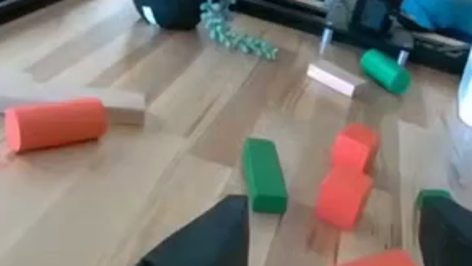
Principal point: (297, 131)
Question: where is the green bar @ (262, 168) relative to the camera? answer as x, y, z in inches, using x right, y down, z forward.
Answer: (-1.0, 1.1, 15.3)

